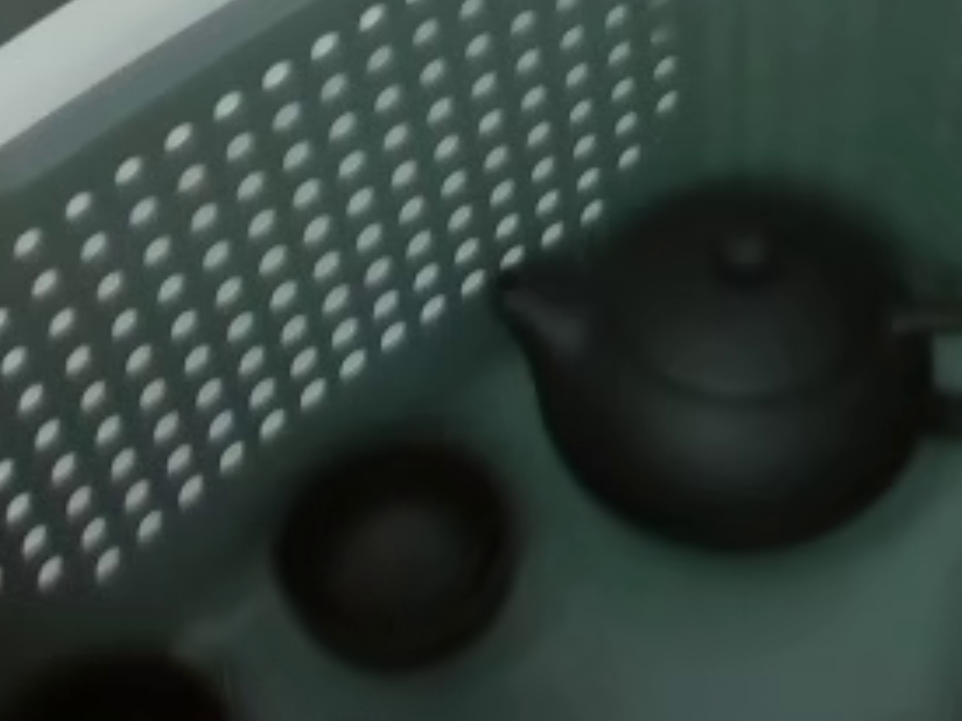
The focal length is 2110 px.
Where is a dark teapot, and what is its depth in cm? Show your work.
Position in the image: (732, 355)
Endpoints: (706, 191), (856, 508)
Apparent span = sqrt((856 - 706)^2 + (508 - 191)^2) = 351 px
True span ≈ 6.8 cm
Distance from the camera = focal length * true span / apparent span = 2110 * 6.8 / 351 = 40.9 cm
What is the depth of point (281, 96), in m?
0.356
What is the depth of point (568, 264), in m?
0.419
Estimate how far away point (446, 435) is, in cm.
42.6
